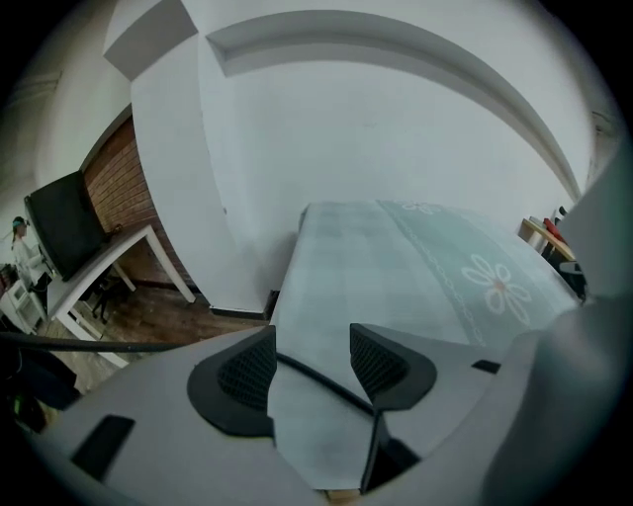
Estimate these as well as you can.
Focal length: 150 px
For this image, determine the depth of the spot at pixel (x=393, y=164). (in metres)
0.593
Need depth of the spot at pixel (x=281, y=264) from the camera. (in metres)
0.914
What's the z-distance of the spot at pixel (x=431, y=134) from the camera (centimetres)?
49.4
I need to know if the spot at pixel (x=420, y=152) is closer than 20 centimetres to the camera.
nope
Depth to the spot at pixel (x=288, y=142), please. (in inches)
21.6
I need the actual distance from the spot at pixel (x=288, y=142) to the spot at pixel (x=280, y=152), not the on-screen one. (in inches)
2.2
